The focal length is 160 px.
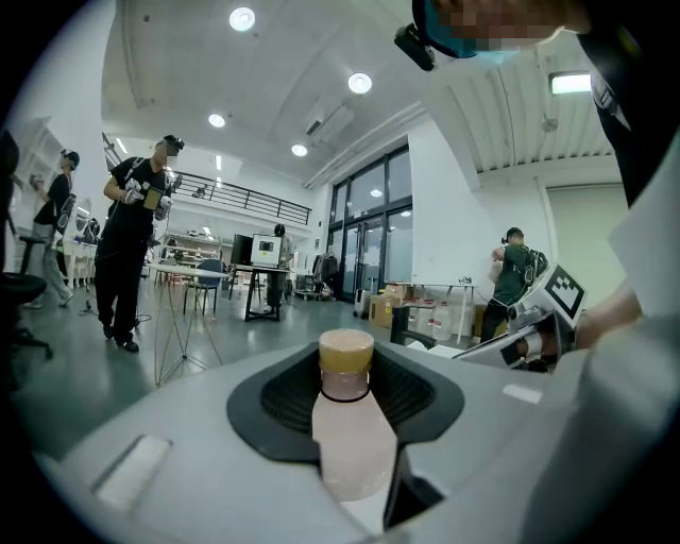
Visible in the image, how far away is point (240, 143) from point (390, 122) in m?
4.851

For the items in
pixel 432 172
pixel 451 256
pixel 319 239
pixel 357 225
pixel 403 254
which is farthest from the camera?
pixel 319 239

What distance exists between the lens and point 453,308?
1879 mm

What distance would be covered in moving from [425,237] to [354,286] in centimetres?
226.1

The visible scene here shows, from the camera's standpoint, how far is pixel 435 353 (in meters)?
0.467

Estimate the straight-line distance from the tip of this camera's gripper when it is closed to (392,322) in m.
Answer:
0.293

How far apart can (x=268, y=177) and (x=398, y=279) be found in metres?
5.729

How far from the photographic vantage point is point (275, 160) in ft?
16.476

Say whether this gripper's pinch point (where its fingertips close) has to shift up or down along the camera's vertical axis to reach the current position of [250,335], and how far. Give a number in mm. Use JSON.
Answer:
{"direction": "down", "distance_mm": 644}

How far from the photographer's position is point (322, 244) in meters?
5.346

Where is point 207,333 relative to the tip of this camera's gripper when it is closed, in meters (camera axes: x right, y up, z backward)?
(-1.349, -0.588, -1.152)

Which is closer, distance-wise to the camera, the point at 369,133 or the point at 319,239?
the point at 369,133

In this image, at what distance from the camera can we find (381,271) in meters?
3.763

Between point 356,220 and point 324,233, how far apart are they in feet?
4.399

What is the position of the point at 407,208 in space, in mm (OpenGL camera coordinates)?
(1510, 1397, -3424)

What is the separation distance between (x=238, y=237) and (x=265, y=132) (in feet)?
14.659

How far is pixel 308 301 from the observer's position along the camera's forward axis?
4163 mm

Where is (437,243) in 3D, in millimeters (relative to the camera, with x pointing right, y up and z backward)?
(1642, 437, -2515)

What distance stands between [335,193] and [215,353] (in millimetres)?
5802

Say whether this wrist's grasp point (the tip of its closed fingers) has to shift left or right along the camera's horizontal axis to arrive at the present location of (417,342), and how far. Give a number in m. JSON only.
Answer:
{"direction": "right", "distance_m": 0.278}

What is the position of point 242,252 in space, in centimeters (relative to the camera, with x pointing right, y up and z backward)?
(-147.8, 25.0, -215.8)

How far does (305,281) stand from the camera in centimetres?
550.8

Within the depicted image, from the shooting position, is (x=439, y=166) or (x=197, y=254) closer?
(x=439, y=166)

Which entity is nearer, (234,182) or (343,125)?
(343,125)

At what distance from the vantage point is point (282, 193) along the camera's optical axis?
218.53 inches

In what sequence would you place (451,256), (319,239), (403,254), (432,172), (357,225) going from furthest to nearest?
1. (319,239)
2. (357,225)
3. (403,254)
4. (432,172)
5. (451,256)

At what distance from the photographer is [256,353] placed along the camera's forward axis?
115.6 cm
